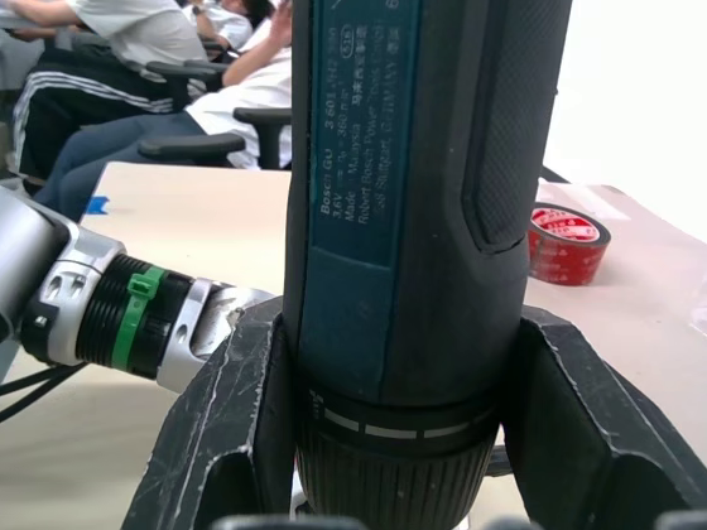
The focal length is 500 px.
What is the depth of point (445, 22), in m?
0.054
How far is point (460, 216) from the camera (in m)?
0.061
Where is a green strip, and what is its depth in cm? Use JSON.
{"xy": [144, 285], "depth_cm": 24.7}
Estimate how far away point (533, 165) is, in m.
0.063
